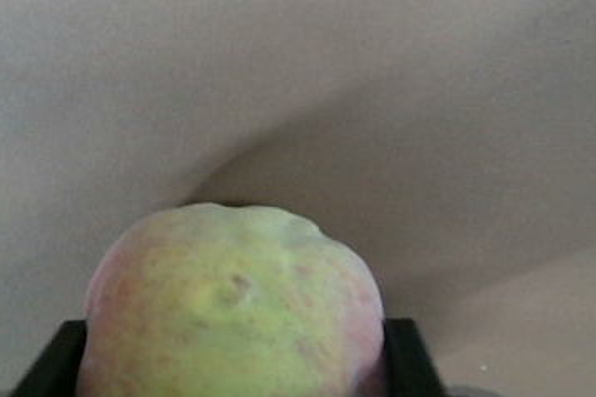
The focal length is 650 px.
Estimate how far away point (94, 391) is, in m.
0.13
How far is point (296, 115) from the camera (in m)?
0.17
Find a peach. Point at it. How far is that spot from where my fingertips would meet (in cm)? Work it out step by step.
Where the fingertips would meet: pixel (240, 344), depth ~ 16.4 cm
Peach: pixel (232, 374), depth ~ 12.0 cm
Forward = object depth - fingertip depth = 12.0 - 16.4 = -4.4 cm
Right of the fingertips ~ 0.1 cm
Down from the fingertips ~ -1.0 cm
Straight-line distance = sqrt(forward**2 + right**2 + down**2) = sqrt((-4.4)**2 + 0.1**2 + (-1.0)**2) = 4.5 cm
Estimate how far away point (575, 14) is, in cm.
15.7
